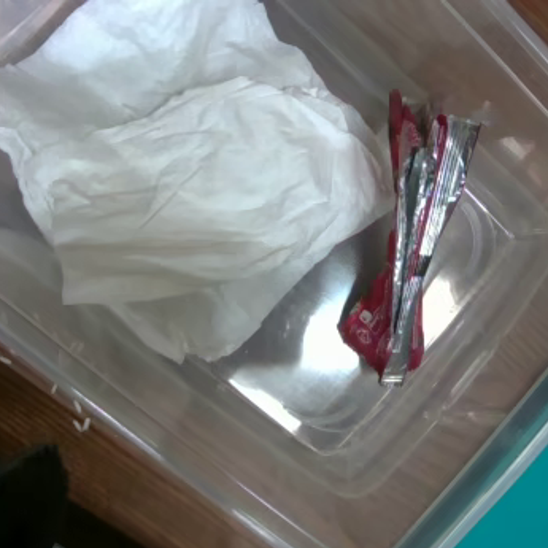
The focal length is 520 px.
What is the two-direction offset between the gripper axis and the white napkin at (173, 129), in m? Roughly is fine. Answer: 0.06 left and 0.04 up
Would the white napkin remain out ahead of the end effector after it moves 0.08 m forward? Answer: yes
